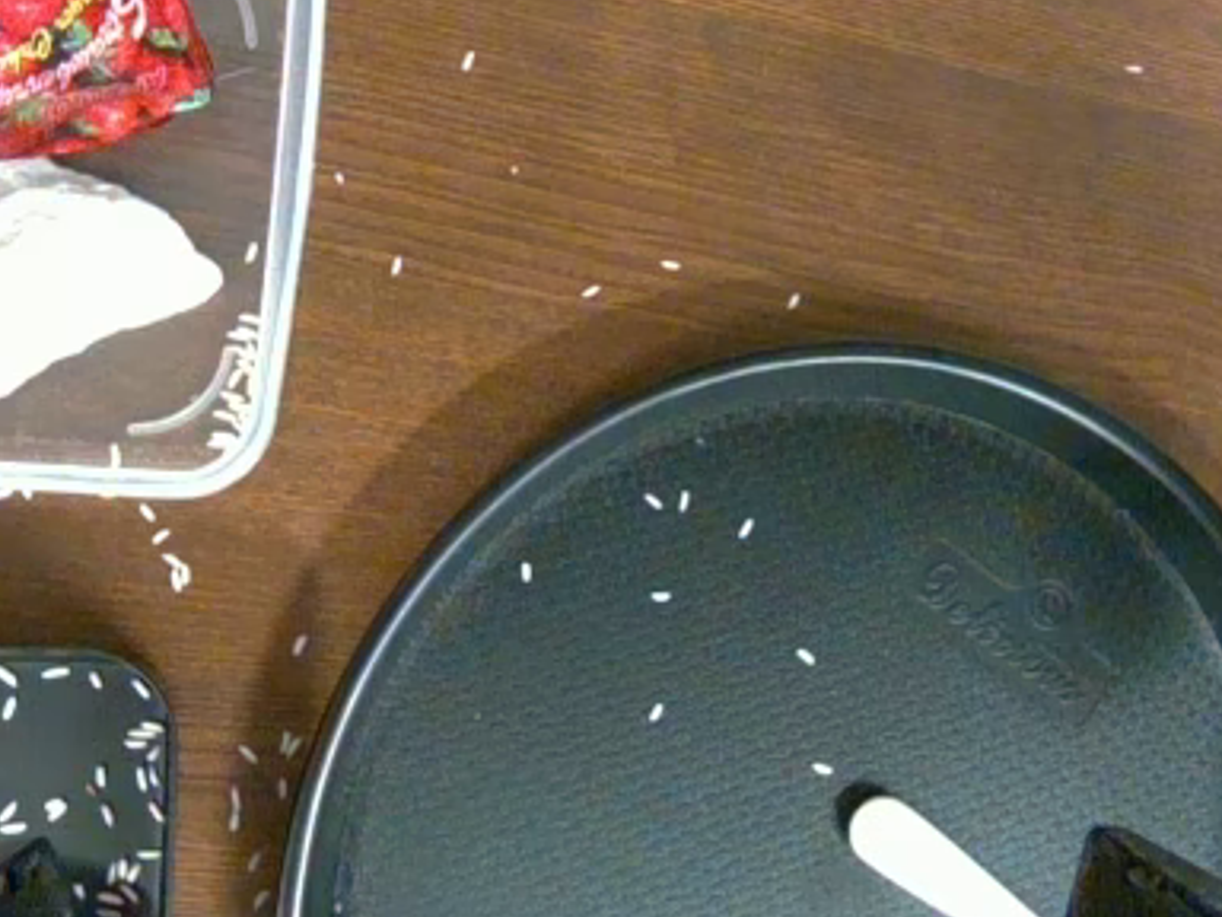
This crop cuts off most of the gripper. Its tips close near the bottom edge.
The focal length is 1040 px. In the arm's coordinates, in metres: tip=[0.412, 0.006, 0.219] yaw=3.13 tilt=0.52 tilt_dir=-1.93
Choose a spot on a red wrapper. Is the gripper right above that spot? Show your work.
Red wrapper: at (42, 65)
Spot straight below the gripper: (433, 658)
Error right in the image ≈ -0.110 m
Error up in the image ≈ 0.166 m
Image right, in the arm's axes = (cos(yaw), sin(yaw)) = (cos(3.13), sin(3.13)) = (-1.000, 0.012)
Image up, in the arm's axes = (-sin(yaw), cos(yaw)) = (-0.012, -1.000)
Move = error right · image right + error up · image up = -0.110 · (-1.000, 0.012) + 0.166 · (-0.012, -1.000) = (0.108, -0.167) m
Goal = tip + move = (0.412, 0.006) + (0.108, -0.167) = (0.520, -0.161) m
Distance to move = √(0.108² + (-0.167)²) = 0.199 m
Lined up (within 0.02 m)? 0.199 ≥ 0.02, so no
